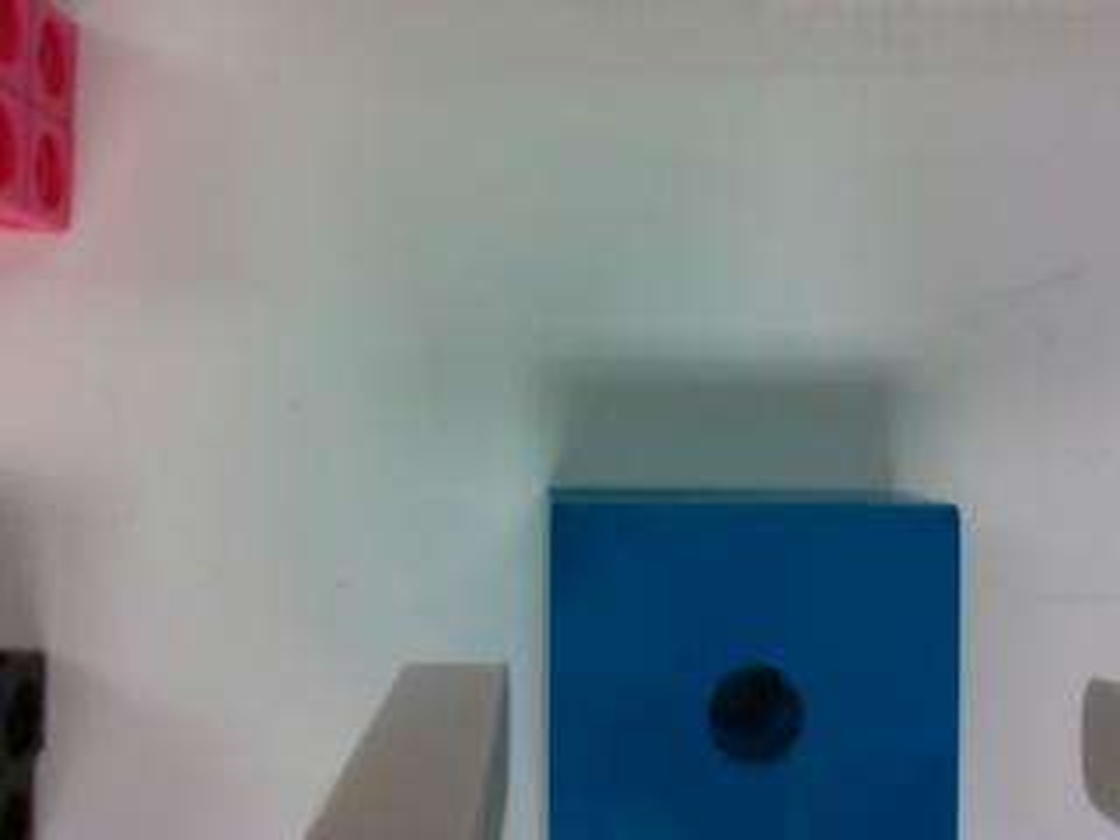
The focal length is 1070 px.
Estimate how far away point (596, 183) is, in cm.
19.8
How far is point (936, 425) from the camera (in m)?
0.201
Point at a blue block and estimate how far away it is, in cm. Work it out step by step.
Location: (684, 589)
Edge pixels: (551, 665), (957, 665)
Apparent span = 957 - 551 = 406 px
Physical span: about 6.3 cm
Distance from the camera = focal length * physical span / apparent span = 1070 * 6.3 / 406 = 16.6 cm
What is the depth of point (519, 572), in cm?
19.8
